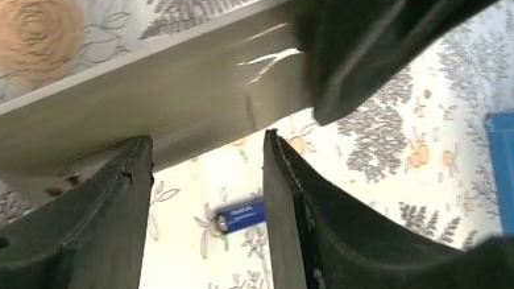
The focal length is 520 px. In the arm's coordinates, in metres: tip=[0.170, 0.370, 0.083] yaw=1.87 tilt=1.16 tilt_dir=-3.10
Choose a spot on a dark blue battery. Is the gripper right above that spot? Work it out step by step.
Dark blue battery: pixel (244, 214)
Spot straight below the gripper: (186, 150)
Offset right in the image: about 0.053 m
Offset up in the image: about -0.022 m
Image right, in the arm's axes = (cos(yaw), sin(yaw)) = (cos(1.87), sin(1.87)) = (-0.295, 0.956)
Image up, in the arm's axes = (-sin(yaw), cos(yaw)) = (-0.956, -0.295)
Move = offset right * image right + offset up * image up = 0.053 * (-0.295, 0.956) + (-0.022) * (-0.956, -0.295) = (0.005, 0.057) m
New position = tip + move = (0.170, 0.370) + (0.005, 0.057) = (0.175, 0.427) m
Length of the move = sqrt(0.005^2 + 0.057^2) = 0.057 m
Lined up (within 0.02 m)? 0.057 >= 0.02, so no
